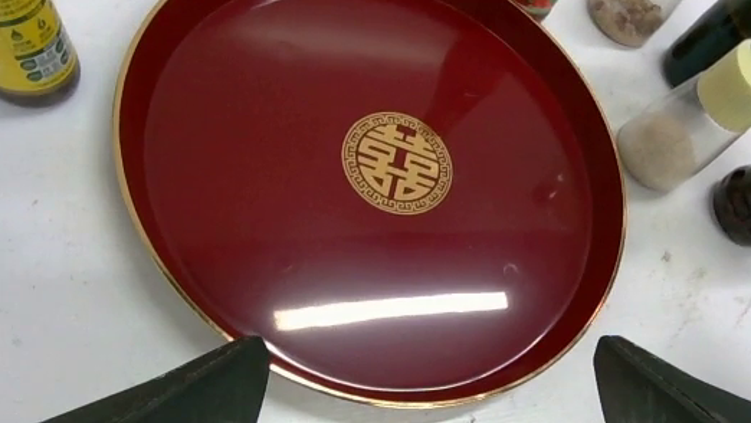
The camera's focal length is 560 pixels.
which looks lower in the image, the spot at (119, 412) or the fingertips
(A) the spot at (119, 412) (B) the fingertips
A
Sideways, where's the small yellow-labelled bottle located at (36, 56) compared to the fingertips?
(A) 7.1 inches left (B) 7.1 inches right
A
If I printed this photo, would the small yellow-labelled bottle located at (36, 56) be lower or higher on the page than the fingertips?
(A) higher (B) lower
A
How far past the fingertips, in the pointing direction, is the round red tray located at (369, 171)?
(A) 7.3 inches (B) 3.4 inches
A
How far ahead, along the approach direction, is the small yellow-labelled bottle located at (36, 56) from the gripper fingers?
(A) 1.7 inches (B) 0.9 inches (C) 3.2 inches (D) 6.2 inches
D
